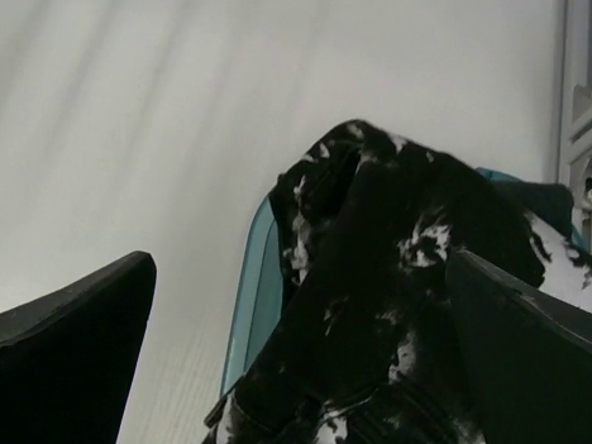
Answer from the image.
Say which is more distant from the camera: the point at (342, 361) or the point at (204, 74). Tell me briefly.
The farther one is the point at (204, 74).
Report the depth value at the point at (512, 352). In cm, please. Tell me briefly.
10.5 cm, roughly.
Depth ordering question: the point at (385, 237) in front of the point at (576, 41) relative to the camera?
Yes.
